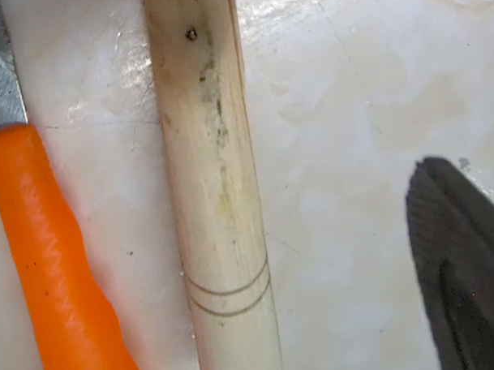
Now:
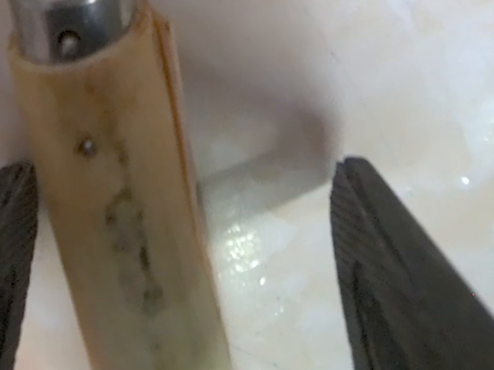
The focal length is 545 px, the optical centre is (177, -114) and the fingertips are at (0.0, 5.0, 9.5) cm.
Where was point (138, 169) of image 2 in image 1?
[218, 49]
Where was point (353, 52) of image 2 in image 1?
[332, 3]
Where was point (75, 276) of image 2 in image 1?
[176, 121]
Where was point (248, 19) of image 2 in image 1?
out of view
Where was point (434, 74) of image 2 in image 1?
[381, 19]
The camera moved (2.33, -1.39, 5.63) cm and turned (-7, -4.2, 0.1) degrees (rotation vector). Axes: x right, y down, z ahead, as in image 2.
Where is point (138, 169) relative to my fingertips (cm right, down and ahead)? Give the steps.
In image 1: (218, 49)
Lens distortion: small
Corrected for the turn = (218, 49) rotated by (7, 4.2, -0.1) degrees = (257, -20)
Parallax in y = -20 − 169 = -189 px
Pixels from centre = -20 − (-114) = 94 px
Depth = (focal length × move down − pixels from centre × move ahead) ÷ parallax = (545 × (-1.39) − 94 × 5.63) ÷ (-189) = (-757.55 − 529.22) ÷ (-189) = -1286.77 ÷ (-189) = 6.8 cm
Right of the camera ≈ -0.5 cm
Down from the camera ≈ 3.3 cm
From the fingertips = (right, down, depth) − fingertips = (-0.5, 3.3, 6.8) − (0.0, 5.0, 9.5) = (-0.5, -1.7, -2.7) cm
Between the fingers? no
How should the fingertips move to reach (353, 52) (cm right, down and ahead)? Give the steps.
In image 1: (332, 3)
Lens distortion: small
Corrected for the turn = (332, 3) rotated by (7, 4.2, -0.1) degrees = (373, -64)
Parallax in y = -64 − 52 = -116 px
Pixels from centre = -64 − (-114) = 50 px
Depth = (focal length × move down − pixels from centre × move ahead) ÷ parallax = (545 × (-1.39) − 50 × 5.63) ÷ (-116) = (-757.55 − 281.5) ÷ (-116) = -1039.05 ÷ (-116) = 9.0 cm
Right of the camera = (x − centre x) × depth ÷ focal length = (353 − 177) × 9.0 ÷ 545 = 2.9 cm
Down from the camera = (y − centre y) × depth ÷ focal length = (52 − (-114)) × 9.0 ÷ 545 = 2.7 cm
From the fingertips = (right, down, depth) − fingertips = (2.9, 2.7, 9.0) − (0.0, 5.0, 9.5) = (2.9, -2.3, -0.5) cm
Between the fingers? no
